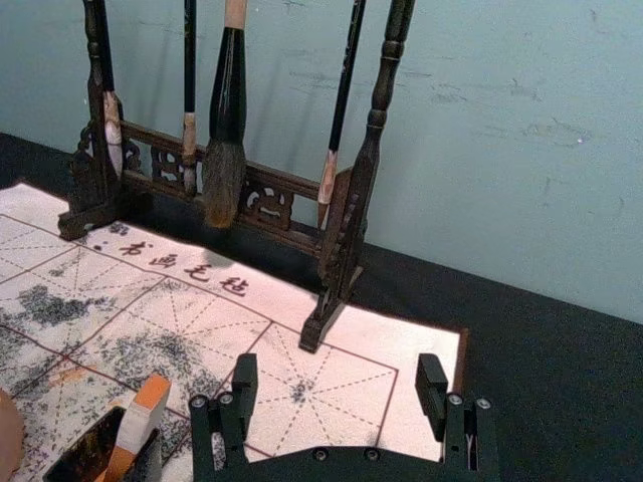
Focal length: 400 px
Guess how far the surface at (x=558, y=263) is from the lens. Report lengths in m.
I'd say 0.374 m.

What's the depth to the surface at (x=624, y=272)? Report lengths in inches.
Looks like 14.1 in.

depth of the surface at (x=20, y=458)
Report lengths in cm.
Roughly 19.7 cm.

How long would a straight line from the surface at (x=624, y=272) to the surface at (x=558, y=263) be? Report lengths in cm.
The distance is about 5.4 cm.

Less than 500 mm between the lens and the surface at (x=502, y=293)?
Yes.

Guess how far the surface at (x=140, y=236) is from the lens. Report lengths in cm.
38.1 cm.

